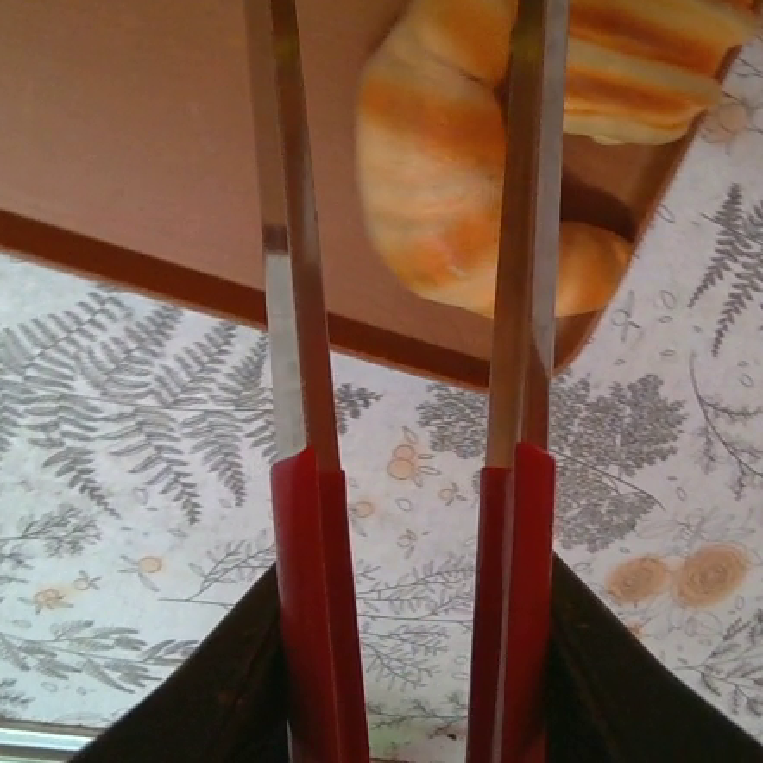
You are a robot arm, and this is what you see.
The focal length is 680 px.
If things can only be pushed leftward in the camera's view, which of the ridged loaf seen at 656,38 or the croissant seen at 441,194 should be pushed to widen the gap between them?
the croissant
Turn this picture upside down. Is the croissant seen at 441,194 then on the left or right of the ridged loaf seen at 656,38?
right
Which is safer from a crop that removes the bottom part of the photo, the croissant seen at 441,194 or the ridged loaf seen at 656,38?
the ridged loaf
